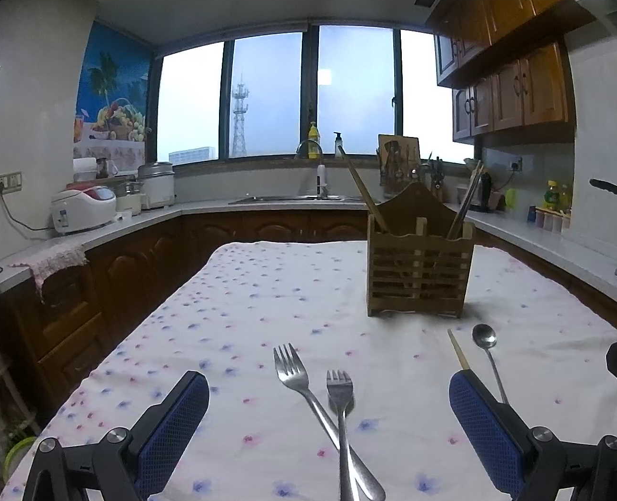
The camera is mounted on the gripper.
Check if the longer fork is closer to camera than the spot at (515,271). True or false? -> true
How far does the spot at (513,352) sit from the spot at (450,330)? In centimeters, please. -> 9.1 cm
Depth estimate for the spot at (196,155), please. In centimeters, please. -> 214.4 cm
